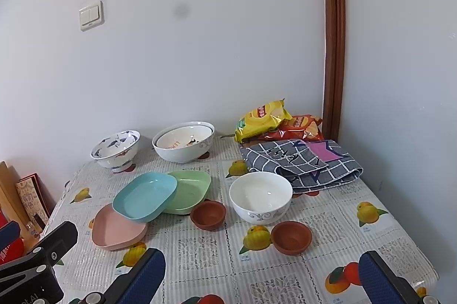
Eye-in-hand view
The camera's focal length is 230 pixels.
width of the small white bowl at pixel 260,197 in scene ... 0.12 meters
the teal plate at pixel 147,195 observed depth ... 0.47 meters
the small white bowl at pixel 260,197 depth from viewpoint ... 0.48 meters
